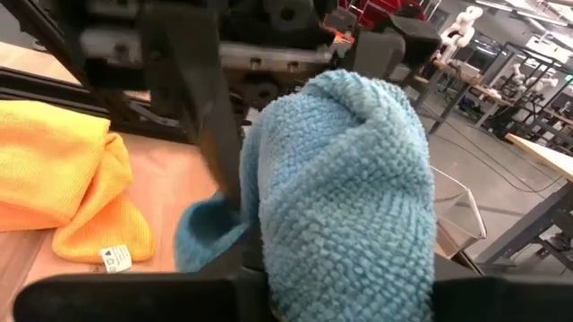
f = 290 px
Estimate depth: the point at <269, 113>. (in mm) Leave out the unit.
73

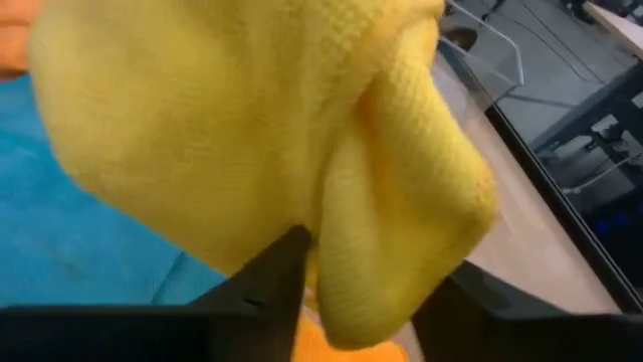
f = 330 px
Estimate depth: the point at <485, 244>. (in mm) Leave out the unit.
375

